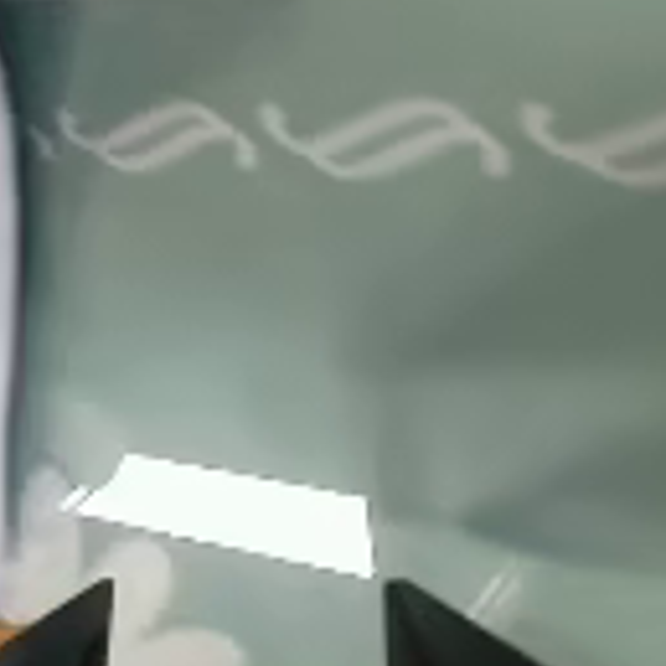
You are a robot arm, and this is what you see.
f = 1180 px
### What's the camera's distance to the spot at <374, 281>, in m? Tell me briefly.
In camera coordinates, the spot at <374, 281> has a depth of 0.163 metres.

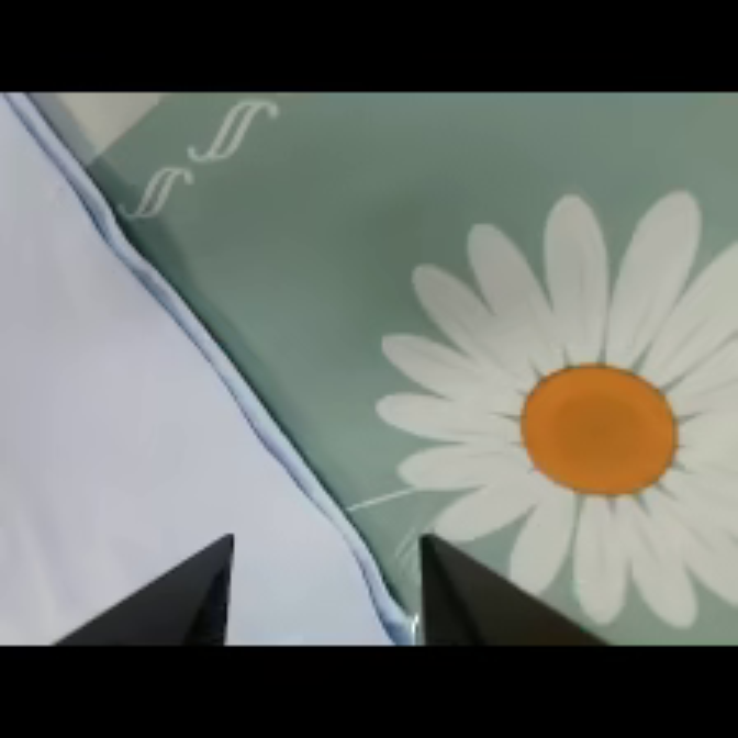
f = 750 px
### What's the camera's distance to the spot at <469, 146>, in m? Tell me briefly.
In camera coordinates, the spot at <469, 146> has a depth of 0.184 metres.

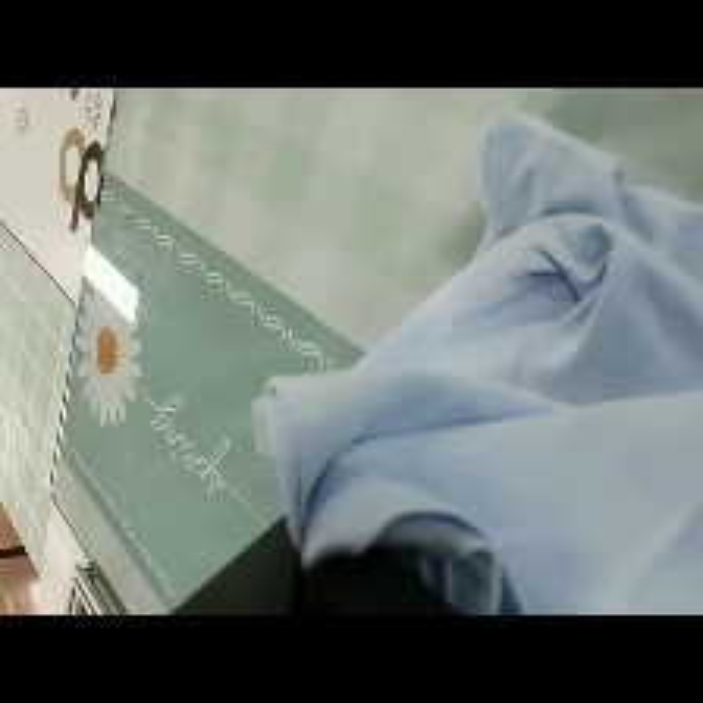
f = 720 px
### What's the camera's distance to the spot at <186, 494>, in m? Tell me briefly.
In camera coordinates, the spot at <186, 494> has a depth of 0.512 metres.

